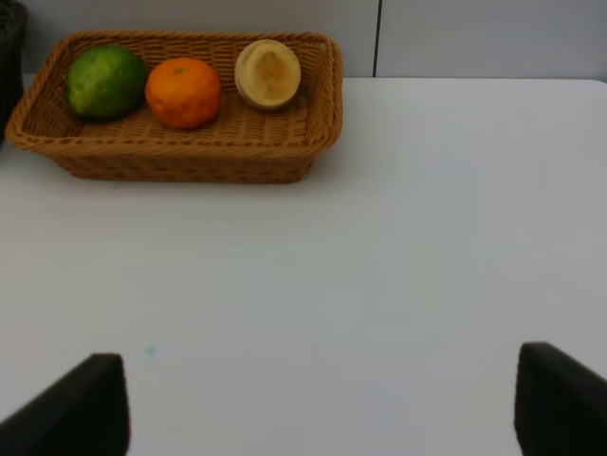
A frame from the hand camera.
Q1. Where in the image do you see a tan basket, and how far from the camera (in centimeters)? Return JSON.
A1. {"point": [191, 157], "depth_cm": 54.1}

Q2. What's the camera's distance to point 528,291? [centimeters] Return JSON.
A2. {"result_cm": 50.0}

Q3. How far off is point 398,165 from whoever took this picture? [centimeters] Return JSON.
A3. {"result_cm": 61.8}

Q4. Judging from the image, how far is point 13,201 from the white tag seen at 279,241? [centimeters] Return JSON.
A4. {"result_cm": null}

